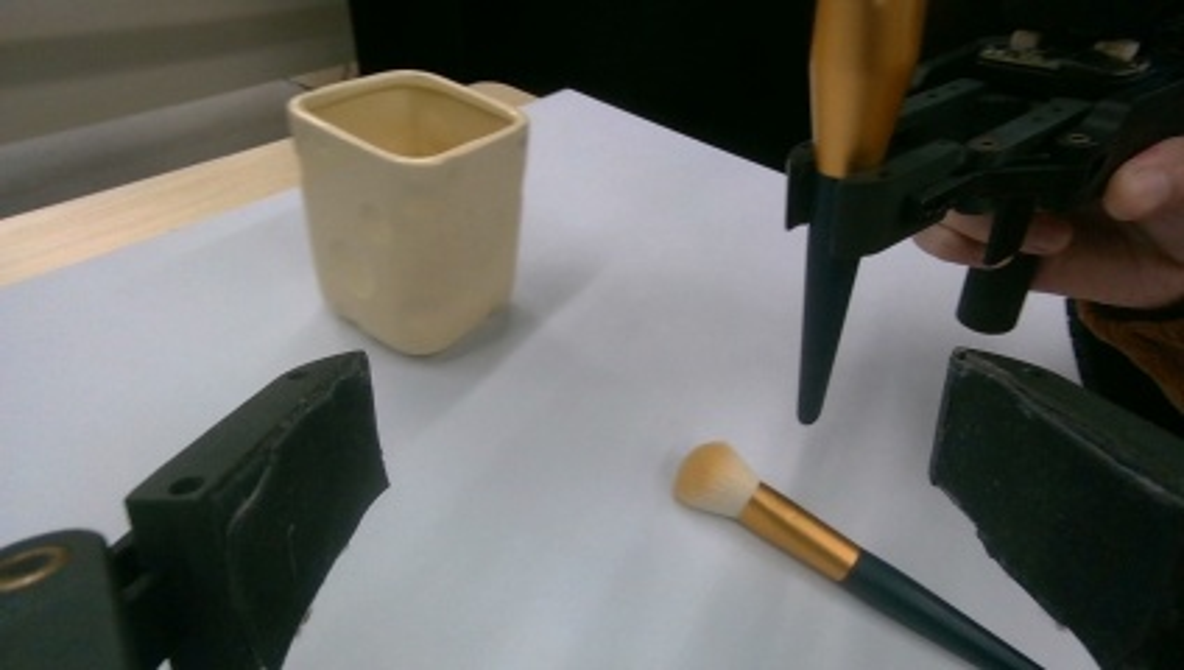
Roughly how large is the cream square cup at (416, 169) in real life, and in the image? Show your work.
True span ≈ 13.6 cm
Edge pixels: (399, 70), (447, 345)
Span in pixels = √((447 - 399)² + (345 - 70)²) = 279 px
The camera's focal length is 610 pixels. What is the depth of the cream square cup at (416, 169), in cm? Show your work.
Distance = focal length × true span / span in pixels = 610 × 13.6 / 279 = 29.7 cm
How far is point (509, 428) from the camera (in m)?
0.280
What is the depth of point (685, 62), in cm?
95.3
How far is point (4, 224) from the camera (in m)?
0.363
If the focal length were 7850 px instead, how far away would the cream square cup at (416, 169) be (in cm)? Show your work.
Distance = focal length × true span / span in pixels = 7850 × 13.6 / 279 = 382.7 cm
